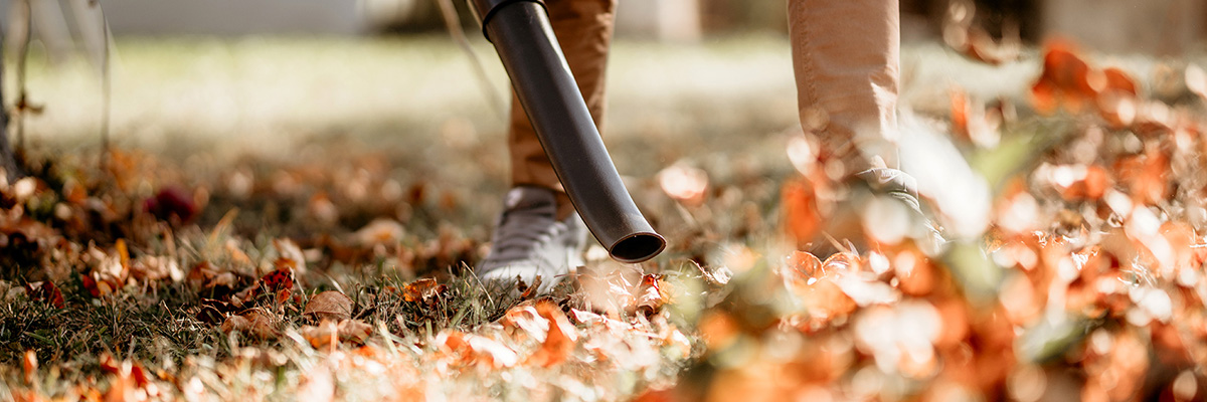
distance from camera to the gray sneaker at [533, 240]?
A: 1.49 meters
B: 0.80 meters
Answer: A
